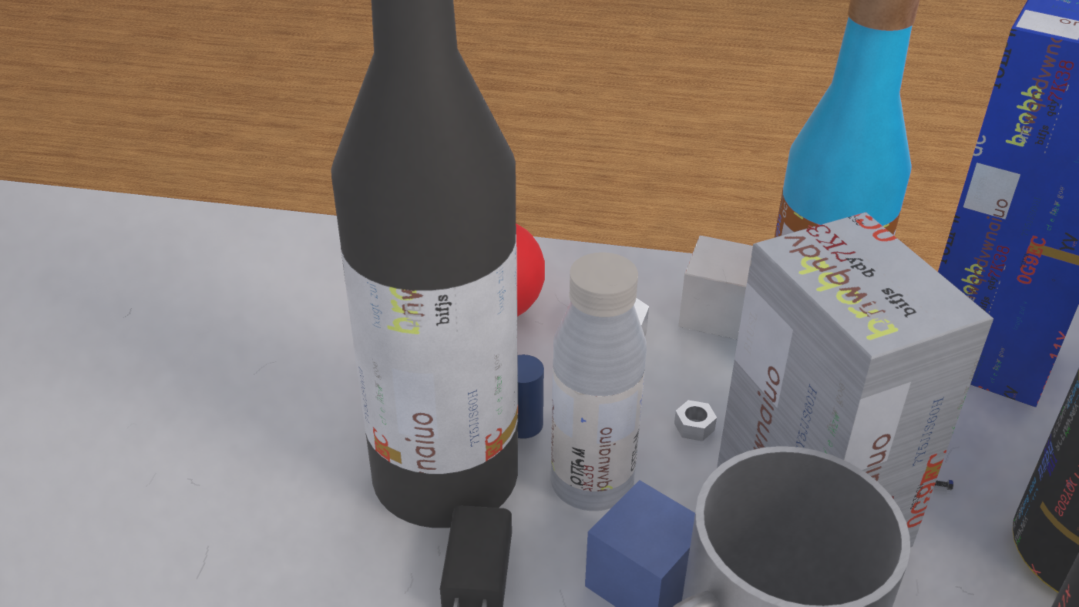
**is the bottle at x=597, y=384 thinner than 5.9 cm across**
Yes

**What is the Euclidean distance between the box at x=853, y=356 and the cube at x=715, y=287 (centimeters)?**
20.5

